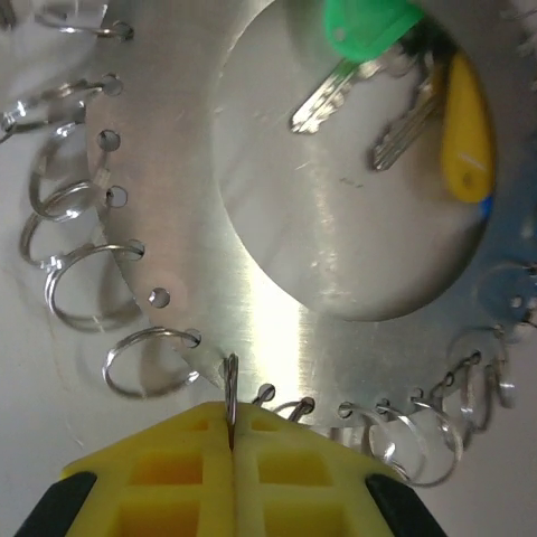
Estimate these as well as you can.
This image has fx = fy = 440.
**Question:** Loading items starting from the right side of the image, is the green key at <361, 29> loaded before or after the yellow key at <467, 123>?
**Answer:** after

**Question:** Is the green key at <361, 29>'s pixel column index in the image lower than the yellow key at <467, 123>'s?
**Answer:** yes

